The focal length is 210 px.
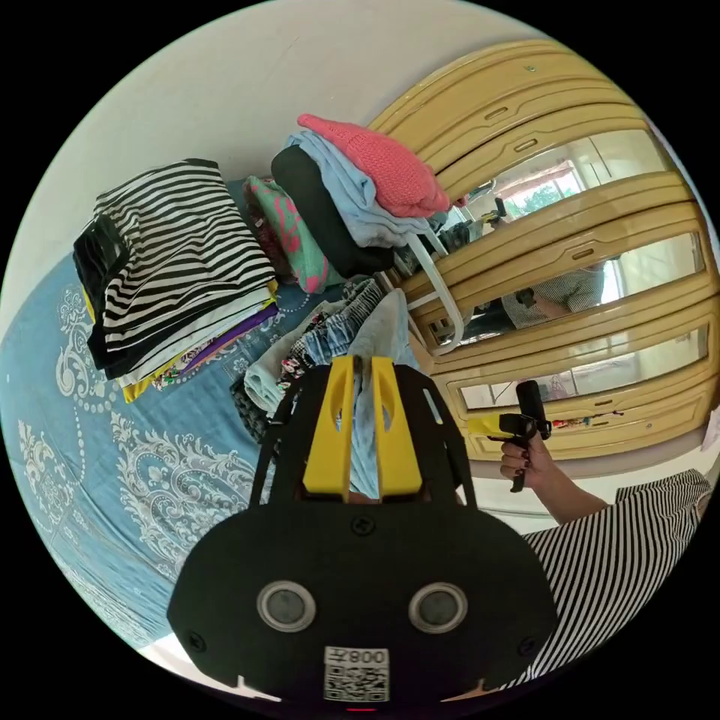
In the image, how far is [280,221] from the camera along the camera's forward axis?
16.69 inches

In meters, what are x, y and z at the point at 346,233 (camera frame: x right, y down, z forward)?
(-0.037, -0.301, 0.432)

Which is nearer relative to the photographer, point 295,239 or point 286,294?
point 295,239

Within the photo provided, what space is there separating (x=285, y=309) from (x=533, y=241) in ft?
2.673

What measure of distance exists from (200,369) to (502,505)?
218.7 centimetres

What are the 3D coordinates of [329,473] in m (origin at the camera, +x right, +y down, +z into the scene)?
(-0.011, 0.037, 0.065)

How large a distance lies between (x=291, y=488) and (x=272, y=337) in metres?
0.531

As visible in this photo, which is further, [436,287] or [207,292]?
[436,287]

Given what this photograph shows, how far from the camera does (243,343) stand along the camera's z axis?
1.575ft

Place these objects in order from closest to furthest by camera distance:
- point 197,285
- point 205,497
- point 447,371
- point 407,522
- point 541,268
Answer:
point 407,522
point 197,285
point 205,497
point 541,268
point 447,371

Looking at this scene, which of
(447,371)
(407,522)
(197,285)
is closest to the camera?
(407,522)

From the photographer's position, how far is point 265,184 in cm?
39.7

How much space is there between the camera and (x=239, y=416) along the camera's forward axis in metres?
0.429

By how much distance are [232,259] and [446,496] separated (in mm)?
397

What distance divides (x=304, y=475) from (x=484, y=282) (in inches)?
32.60

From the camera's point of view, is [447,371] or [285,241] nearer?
[285,241]

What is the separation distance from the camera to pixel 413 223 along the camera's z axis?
48.7 cm

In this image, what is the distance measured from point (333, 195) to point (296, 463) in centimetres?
46.8

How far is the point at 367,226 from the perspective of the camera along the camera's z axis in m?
0.397

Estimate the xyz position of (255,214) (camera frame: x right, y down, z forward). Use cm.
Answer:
(-32.0, -44.3, 48.0)

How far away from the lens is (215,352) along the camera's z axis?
40.1 centimetres

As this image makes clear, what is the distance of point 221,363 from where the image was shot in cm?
44.0

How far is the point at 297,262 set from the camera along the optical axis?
1.505 feet
